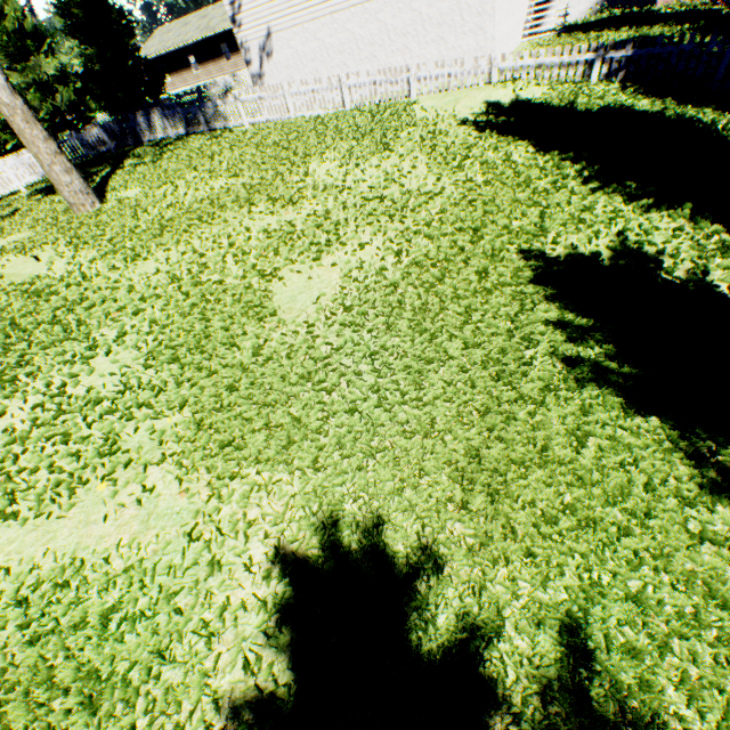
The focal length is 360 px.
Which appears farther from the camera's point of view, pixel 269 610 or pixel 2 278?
pixel 2 278

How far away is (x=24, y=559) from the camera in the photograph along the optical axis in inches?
124

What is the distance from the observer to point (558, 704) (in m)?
2.17

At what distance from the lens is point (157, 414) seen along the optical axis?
3994 millimetres

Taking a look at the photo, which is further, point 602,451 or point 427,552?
point 602,451

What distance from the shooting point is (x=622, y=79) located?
9.44 meters

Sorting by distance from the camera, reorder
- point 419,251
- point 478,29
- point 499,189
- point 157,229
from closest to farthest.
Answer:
point 419,251 → point 499,189 → point 157,229 → point 478,29

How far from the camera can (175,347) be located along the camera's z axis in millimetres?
4711

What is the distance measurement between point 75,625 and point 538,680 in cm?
325

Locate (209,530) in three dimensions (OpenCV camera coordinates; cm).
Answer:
(-130, 139, 305)

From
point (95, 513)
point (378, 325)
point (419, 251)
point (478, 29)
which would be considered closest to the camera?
point (95, 513)

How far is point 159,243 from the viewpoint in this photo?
7422 millimetres

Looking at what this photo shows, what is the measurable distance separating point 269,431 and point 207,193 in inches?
326

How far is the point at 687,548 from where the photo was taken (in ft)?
8.47

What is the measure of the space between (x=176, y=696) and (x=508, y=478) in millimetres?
2766

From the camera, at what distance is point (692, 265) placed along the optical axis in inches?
183

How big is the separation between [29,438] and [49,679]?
2.57 m

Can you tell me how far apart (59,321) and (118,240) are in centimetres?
306

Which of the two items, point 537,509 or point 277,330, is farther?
point 277,330

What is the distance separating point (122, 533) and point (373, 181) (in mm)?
7295

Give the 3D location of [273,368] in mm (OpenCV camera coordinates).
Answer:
(-1066, 46, 4238)

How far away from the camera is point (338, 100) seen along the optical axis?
44.4 ft

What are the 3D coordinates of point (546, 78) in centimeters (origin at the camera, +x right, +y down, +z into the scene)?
(511, -806, 1025)
